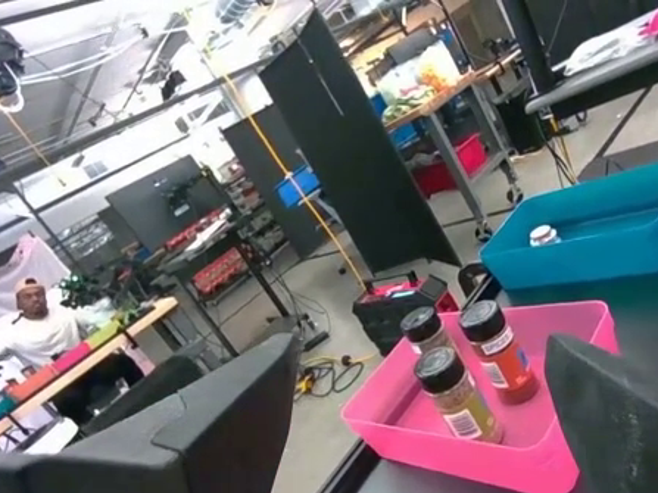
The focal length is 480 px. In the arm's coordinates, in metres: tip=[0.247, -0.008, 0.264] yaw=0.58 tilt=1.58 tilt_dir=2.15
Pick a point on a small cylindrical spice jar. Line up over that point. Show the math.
Small cylindrical spice jar: at (442, 374)
Spot straight below the gripper: below the picture
Error right in the picture ~ -0.041 m
Error up in the picture ~ 0.275 m
Picture right, in the arm's axes = (cos(yaw), sin(yaw)) = (cos(0.58), sin(0.58)) = (0.836, 0.548)
Picture up, in the arm's axes = (-sin(yaw), cos(yaw)) = (-0.548, 0.836)
Move = error right * picture right + error up * picture up = -0.041 * (0.836, 0.548) + 0.275 * (-0.548, 0.836) = (-0.185, 0.207) m
Goal = tip + move = (0.247, -0.008) + (-0.185, 0.207) = (0.062, 0.199) m
Distance to move = sqrt((-0.185)**2 + 0.207**2) = 0.278 m
Lined up already (within 0.02 m)? 0.278 >= 0.02, so no
